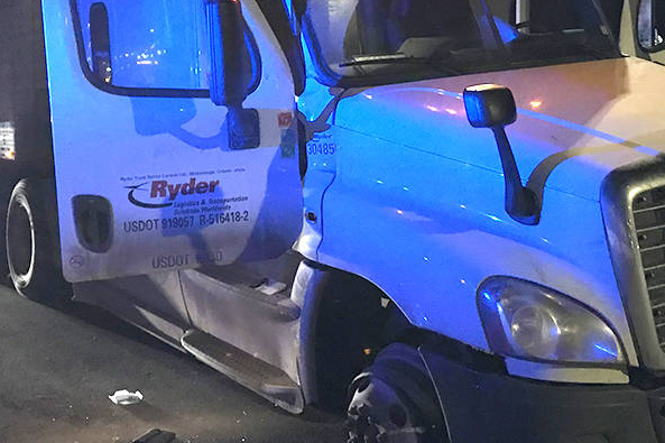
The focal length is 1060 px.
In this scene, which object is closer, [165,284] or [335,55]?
[335,55]

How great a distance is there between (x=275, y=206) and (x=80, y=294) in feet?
8.82

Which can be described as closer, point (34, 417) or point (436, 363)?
point (436, 363)

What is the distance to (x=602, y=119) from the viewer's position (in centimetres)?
435

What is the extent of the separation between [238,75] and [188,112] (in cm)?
47

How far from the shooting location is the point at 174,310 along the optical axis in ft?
20.9

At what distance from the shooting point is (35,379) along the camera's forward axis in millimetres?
6728

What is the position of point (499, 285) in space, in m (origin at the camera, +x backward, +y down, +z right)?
(-4.07, 0.24, 0.63)

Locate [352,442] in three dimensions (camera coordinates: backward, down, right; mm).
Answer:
(-4722, 957, 88)

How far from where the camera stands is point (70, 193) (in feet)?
16.7

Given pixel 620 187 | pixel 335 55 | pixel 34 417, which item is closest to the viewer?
pixel 620 187

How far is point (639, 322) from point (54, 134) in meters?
2.81

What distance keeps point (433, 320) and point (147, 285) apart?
2.76 metres

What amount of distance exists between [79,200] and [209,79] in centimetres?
88

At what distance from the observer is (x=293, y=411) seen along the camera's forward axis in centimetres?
532

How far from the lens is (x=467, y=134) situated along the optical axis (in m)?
4.33

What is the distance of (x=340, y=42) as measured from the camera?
501 cm

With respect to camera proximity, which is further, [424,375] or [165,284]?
[165,284]

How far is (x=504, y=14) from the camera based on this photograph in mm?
5313

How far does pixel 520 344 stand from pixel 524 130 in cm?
89

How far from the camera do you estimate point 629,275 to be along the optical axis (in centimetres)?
387

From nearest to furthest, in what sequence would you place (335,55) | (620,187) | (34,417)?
1. (620,187)
2. (335,55)
3. (34,417)

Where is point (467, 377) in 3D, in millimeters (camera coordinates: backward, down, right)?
(-4106, 590, 513)
